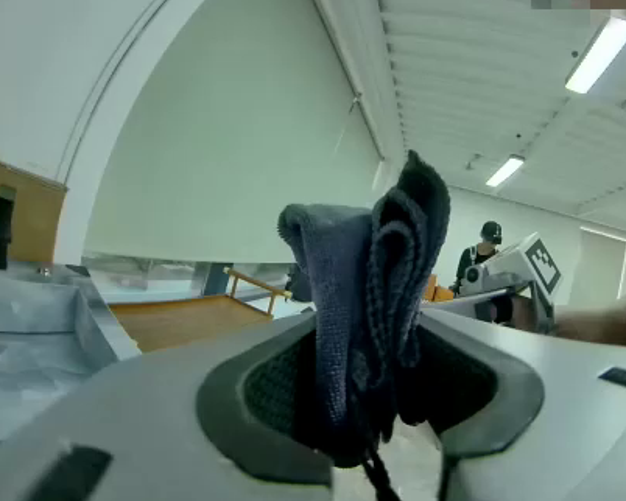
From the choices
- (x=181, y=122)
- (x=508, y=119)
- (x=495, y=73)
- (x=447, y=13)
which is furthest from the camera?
(x=508, y=119)

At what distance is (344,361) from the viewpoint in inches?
3.58

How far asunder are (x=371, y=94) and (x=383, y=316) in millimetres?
2831

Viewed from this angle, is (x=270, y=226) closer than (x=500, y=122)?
Yes

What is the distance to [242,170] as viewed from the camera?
133.5cm

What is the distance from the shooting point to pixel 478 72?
58.17 inches

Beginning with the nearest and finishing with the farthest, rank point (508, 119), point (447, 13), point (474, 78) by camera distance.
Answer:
1. point (447, 13)
2. point (474, 78)
3. point (508, 119)

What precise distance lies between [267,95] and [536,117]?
2.85 meters

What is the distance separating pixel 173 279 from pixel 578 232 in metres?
6.38

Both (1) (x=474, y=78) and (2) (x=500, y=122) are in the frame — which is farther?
(2) (x=500, y=122)

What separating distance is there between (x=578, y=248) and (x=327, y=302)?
601.2 cm

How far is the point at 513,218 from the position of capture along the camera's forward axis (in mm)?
3595

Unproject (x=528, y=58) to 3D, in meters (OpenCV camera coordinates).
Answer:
(1.811, -1.590, 1.026)

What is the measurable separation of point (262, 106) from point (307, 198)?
0.94 m

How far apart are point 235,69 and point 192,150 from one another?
19.15 inches

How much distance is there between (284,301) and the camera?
2270 millimetres

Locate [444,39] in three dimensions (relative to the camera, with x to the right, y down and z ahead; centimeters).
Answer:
(110.6, -185.4, 132.4)

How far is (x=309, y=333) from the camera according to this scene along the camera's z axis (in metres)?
0.09

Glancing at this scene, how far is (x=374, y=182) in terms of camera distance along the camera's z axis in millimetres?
3805

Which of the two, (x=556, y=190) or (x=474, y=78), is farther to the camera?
(x=556, y=190)

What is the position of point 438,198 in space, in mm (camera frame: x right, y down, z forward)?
(50, -20, 83)

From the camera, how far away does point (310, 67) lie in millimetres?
1458

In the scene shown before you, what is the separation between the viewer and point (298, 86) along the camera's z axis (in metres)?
1.44
